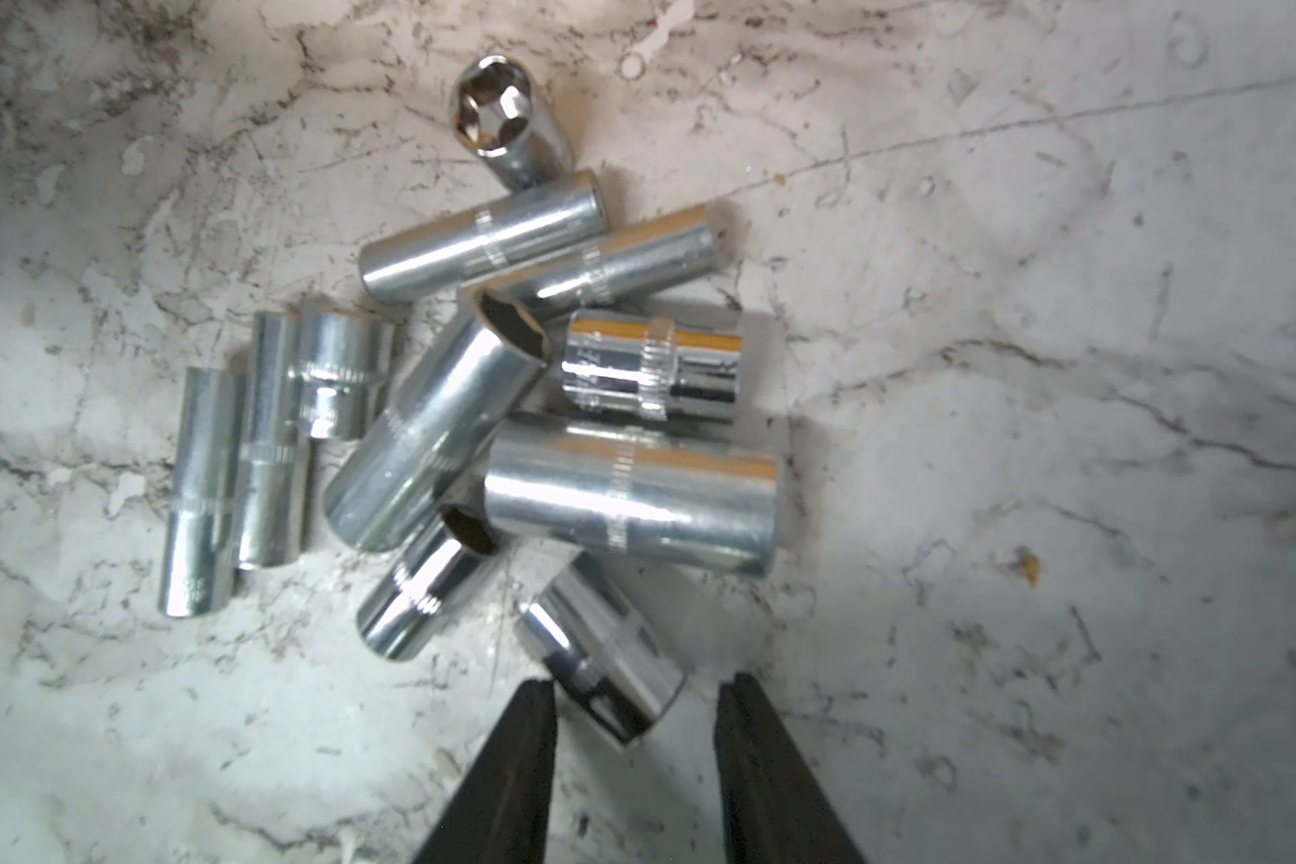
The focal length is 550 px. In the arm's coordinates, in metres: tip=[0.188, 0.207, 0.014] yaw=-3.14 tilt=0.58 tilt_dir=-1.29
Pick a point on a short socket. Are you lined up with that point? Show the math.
Short socket: at (603, 666)
Spot straight below the gripper: (640, 718)
Error right in the picture: about -0.006 m
Error up in the picture: about 0.008 m
Picture right, in the arm's axes = (cos(yaw), sin(yaw)) = (cos(-3.14), sin(-3.14)) = (-1.000, -0.002)
Picture up, in the arm's axes = (-sin(yaw), cos(yaw)) = (0.002, -1.000)
Move = error right * picture right + error up * picture up = -0.006 * (-1.000, -0.002) + 0.008 * (0.002, -1.000) = (0.006, -0.008) m
Target = tip + move = (0.188, 0.207) + (0.006, -0.008) = (0.194, 0.199) m
Distance to move = sqrt(0.006^2 + (-0.008)^2) = 0.010 m
Lined up (within 0.02 m)? 0.010 < 0.02, so yes
